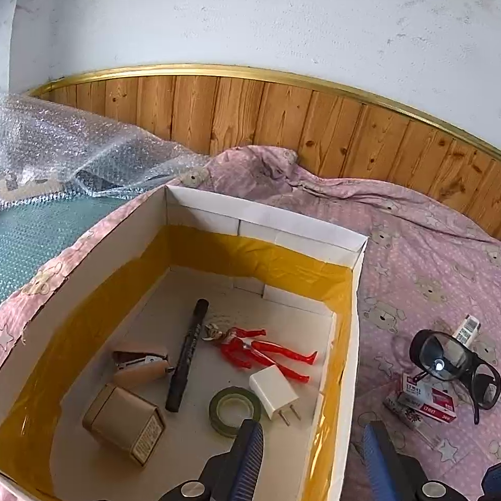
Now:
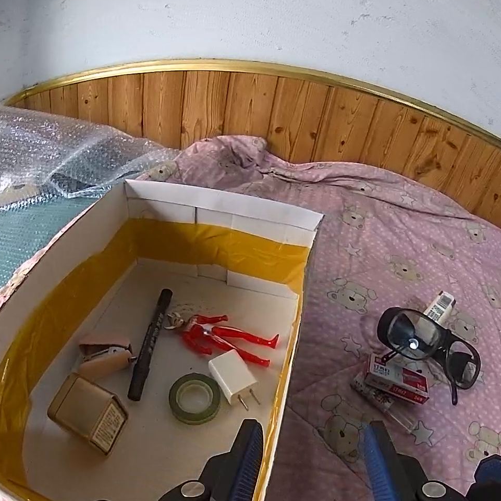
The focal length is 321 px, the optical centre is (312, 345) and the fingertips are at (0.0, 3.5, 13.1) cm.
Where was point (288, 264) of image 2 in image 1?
[327, 283]
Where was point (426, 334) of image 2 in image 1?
[454, 357]
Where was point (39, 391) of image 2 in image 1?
[69, 398]
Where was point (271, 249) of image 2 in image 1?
[313, 267]
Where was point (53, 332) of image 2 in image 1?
[87, 338]
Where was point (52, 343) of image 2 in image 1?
[85, 349]
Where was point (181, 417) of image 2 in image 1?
[221, 430]
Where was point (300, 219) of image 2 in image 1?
[344, 239]
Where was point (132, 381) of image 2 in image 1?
[170, 392]
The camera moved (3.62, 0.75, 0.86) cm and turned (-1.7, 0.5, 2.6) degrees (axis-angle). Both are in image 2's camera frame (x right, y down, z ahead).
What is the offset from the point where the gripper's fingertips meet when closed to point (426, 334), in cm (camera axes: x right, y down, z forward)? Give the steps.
Match in image 1: (454, 357)
Lens distortion: too large to triangulate
Depth ≈ 34.3 cm
Right of the camera ≈ 12.8 cm
Down from the camera ≈ -1.2 cm
Offset = (right, down, depth) - fingertips = (12.8, -1.2, 34.3) - (0.0, 3.5, 13.1) = (12.8, -4.7, 21.2) cm
If I closed now, would that point be between the fingertips? no
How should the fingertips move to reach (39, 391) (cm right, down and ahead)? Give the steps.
Match in image 1: (69, 398)
Lens distortion: too large to triangulate
Depth ≈ 21.2 cm
Right of the camera ≈ -25.0 cm
Down from the camera ≈ 4.2 cm
Offset = (right, down, depth) - fingertips = (-25.0, 4.2, 21.2) - (0.0, 3.5, 13.1) = (-25.0, 0.7, 8.1) cm
If I closed now, would that point be between the fingertips? no
